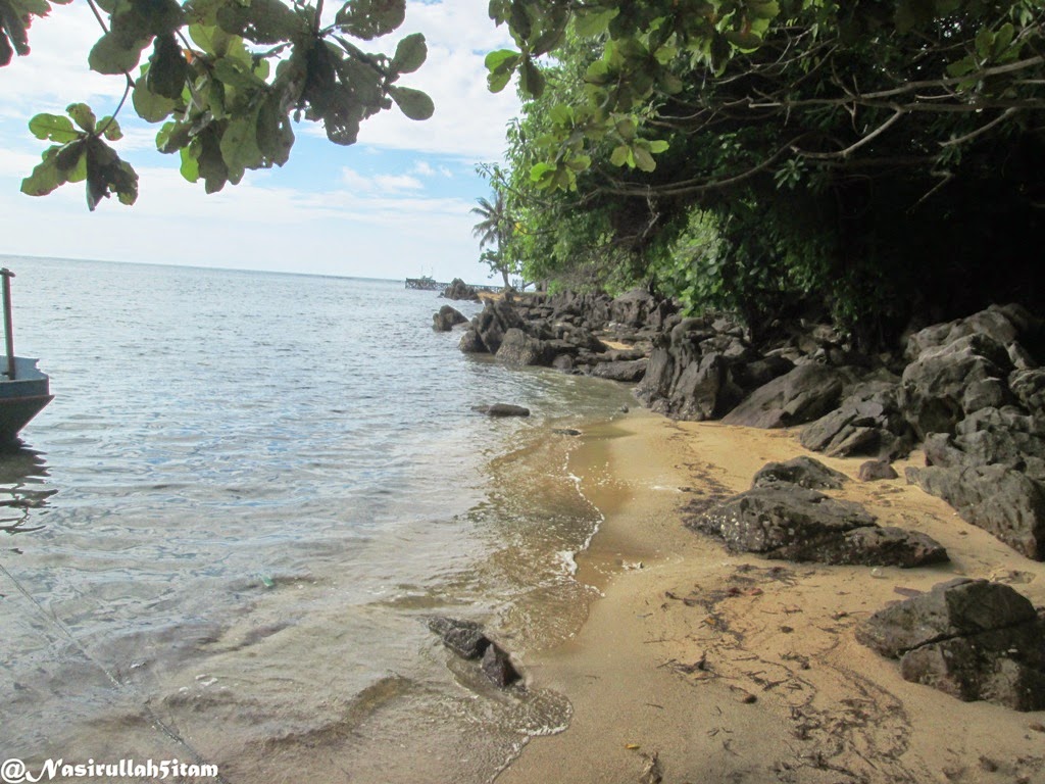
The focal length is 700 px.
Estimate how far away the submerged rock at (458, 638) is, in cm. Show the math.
Opposite edges: (430, 618), (483, 654)
True size ≈ 36.8 cm
Size in the image = sqrt((483 - 430)^2 + (654 - 618)^2) = 64 px
Distance from the camera = focal length * true size / size in the image = 700 * 36.8 / 64 = 402.5 cm
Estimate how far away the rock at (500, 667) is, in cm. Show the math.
Opposite edges: (486, 645), (517, 684)
True size ≈ 25.7 cm
Size in the image = sqrt((517 - 486)^2 + (684 - 645)^2) = 50 px
Distance from the camera = focal length * true size / size in the image = 700 * 25.7 / 50 = 359.8 cm
